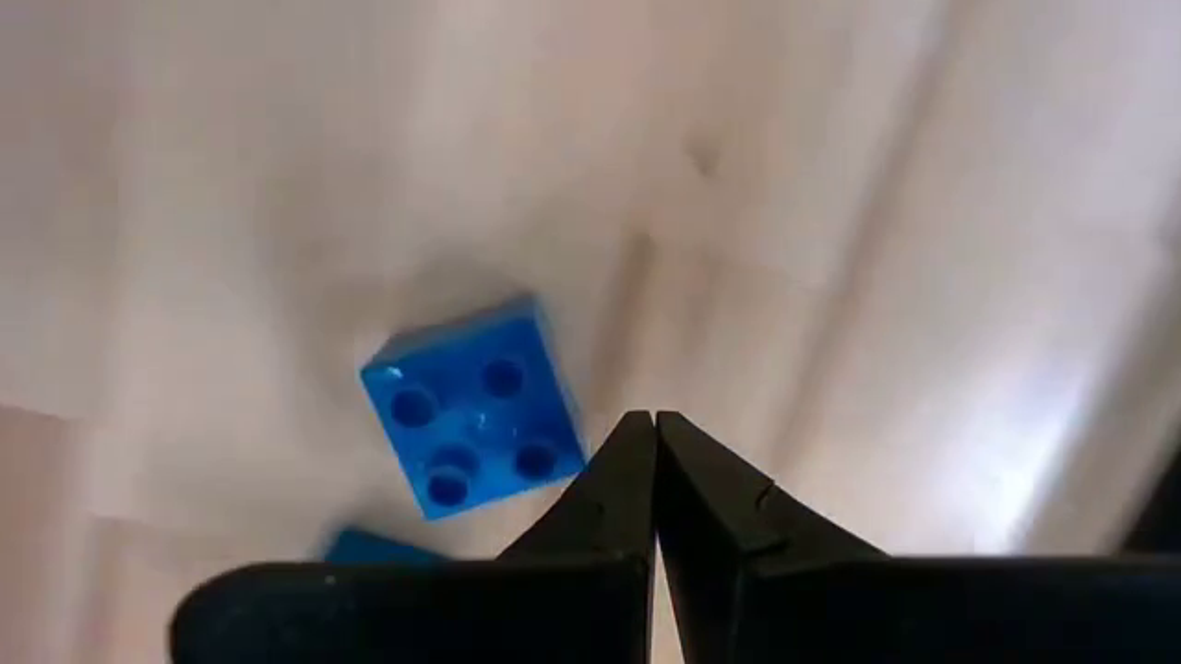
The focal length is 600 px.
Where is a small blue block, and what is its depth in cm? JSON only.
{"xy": [462, 380], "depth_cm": 10.6}
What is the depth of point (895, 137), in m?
0.119
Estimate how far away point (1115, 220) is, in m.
0.129
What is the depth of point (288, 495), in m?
0.127
